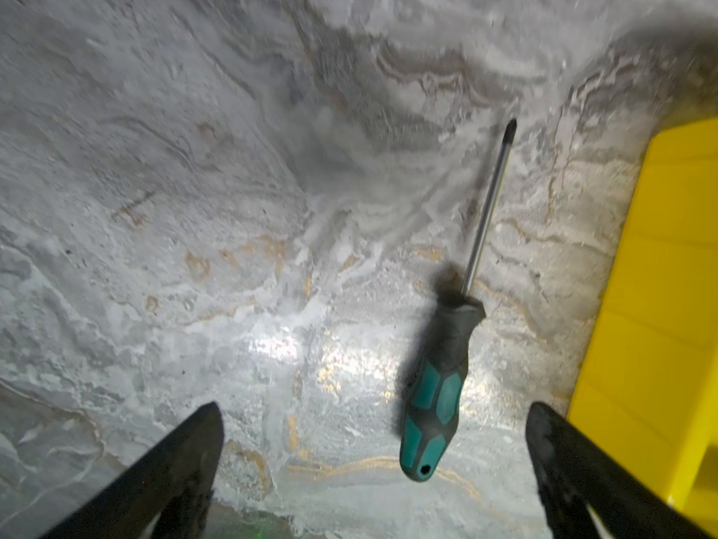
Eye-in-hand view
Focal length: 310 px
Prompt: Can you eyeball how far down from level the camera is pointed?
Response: 78°

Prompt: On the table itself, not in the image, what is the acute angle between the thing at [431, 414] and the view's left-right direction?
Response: 75°

